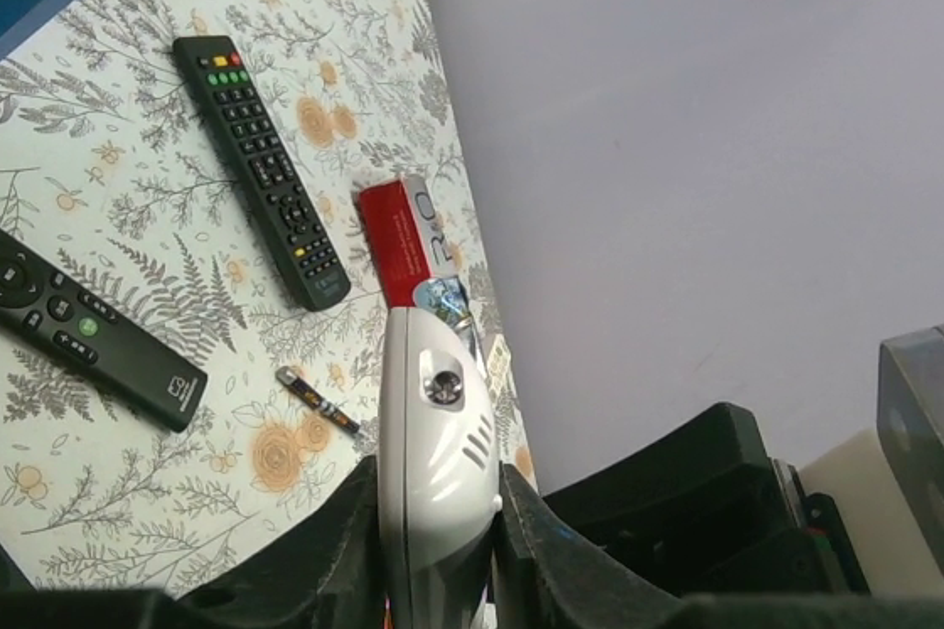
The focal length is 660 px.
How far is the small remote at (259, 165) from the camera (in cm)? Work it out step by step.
Real size ≈ 18.2 cm
Edges: (197, 38), (328, 306)
Size in the image = √((328 − 197)² + (306 − 38)²) = 298 px
Distance = focal length × real size / size in the image = 660 × 18.2 / 298 = 40.3 cm
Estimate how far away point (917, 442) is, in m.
0.132
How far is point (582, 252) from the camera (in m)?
0.726
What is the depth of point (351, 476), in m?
0.130
